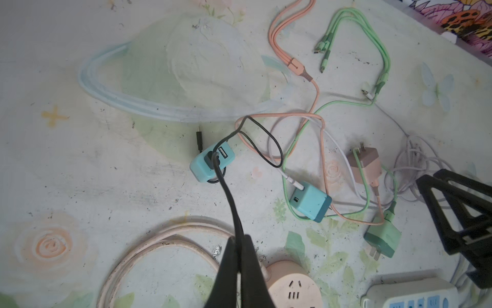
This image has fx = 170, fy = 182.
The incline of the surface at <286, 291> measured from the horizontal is 2 deg.
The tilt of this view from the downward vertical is 17 deg.
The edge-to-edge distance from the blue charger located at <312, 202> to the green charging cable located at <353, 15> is 17.5cm.
